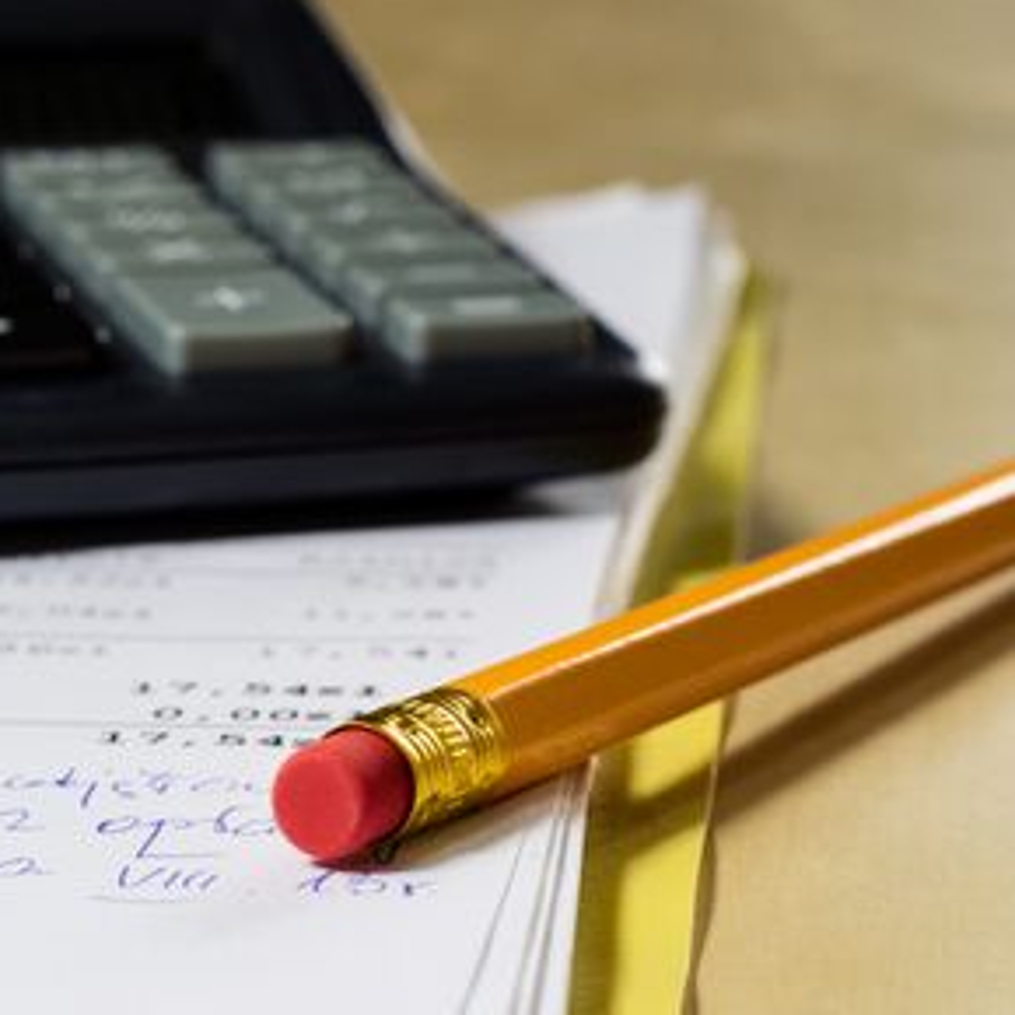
true width of the yellow pencil near (x=631, y=673) (mm):
7
measured distance the gray calculator button near (x=229, y=323) to the pencil eraser near (x=344, y=792) (mm):
70
more remote of the gray calculator button near (x=229, y=323) and the pencil eraser near (x=344, y=792):
gray calculator button
the yellow pencil near (x=631, y=673) distance to camera (mm):
297
